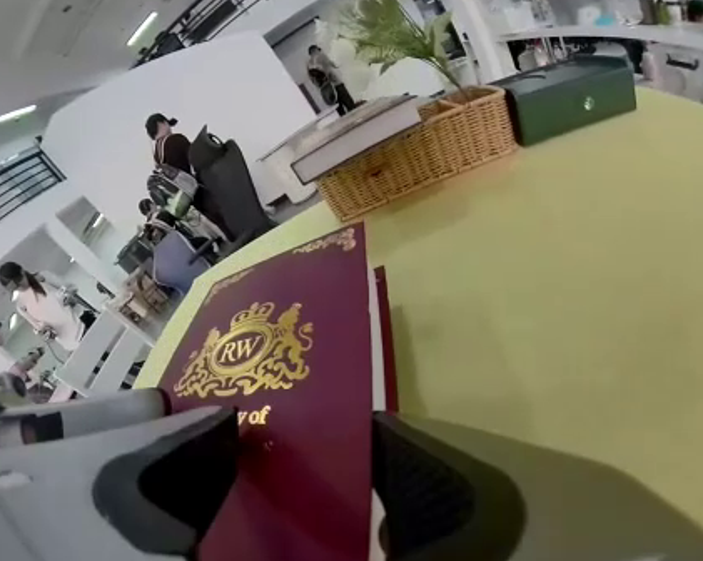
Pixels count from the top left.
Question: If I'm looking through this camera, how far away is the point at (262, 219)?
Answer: Seen from the camera, the point at (262, 219) lies at a depth of 121 cm.

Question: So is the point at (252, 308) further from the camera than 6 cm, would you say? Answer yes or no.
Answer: yes

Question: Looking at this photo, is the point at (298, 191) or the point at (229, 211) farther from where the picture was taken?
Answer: In terms of distance to the camera, between the point at (298, 191) and the point at (229, 211) the larger belongs to the point at (298, 191).

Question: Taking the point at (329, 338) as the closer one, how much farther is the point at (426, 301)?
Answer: Taking the point at (329, 338) as the reference, the point at (426, 301) is farther away by 12 cm.

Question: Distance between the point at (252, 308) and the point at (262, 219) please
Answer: From the point at (252, 308) to the point at (262, 219) it is 118 cm.

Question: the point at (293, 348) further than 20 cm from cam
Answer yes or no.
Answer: no

